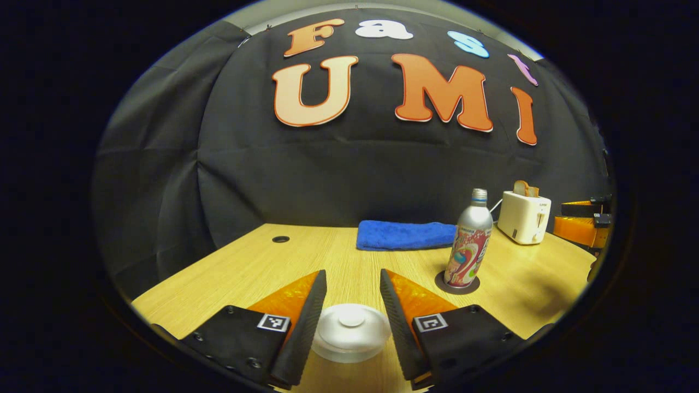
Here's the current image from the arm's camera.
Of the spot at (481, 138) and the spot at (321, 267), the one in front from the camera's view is the spot at (321, 267).
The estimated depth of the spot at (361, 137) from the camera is twenty inches.
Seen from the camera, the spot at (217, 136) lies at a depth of nineteen inches.
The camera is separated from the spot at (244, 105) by nineteen inches.
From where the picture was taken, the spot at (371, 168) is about twenty-one inches away.
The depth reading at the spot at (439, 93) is sixteen inches.
